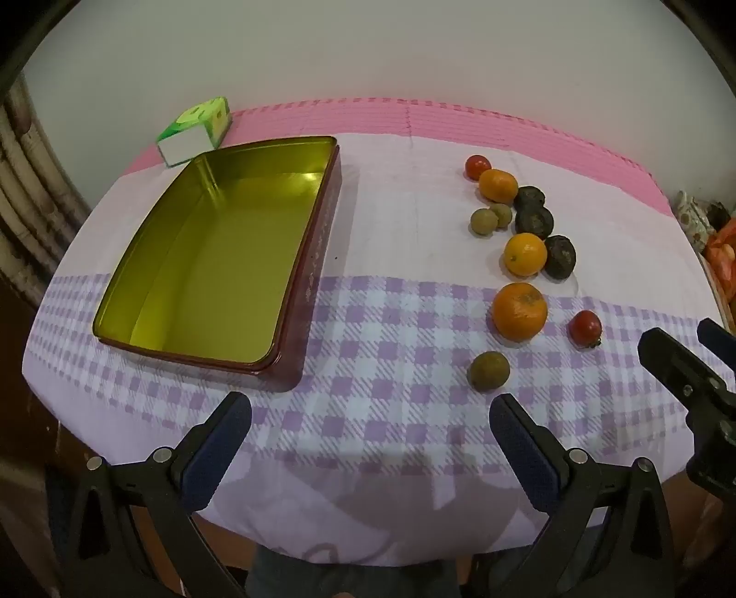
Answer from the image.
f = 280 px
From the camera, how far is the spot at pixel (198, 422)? 16.1 cm.
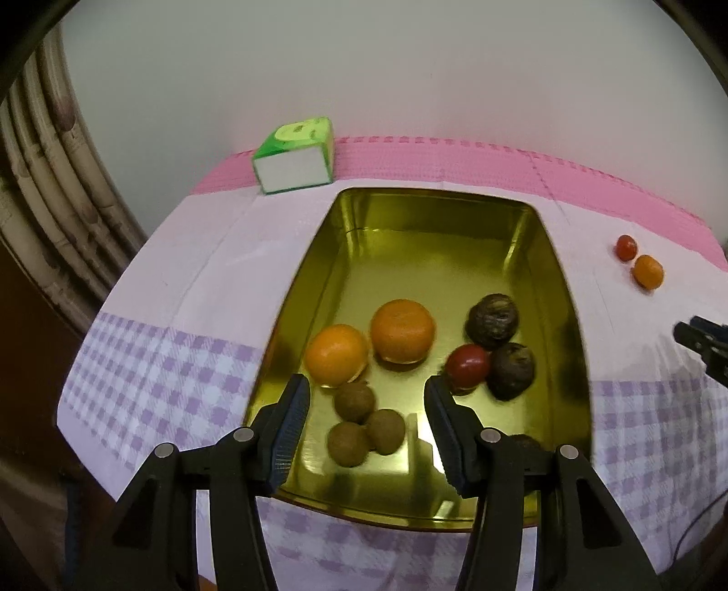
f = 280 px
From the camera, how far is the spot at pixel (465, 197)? 21.8 cm.
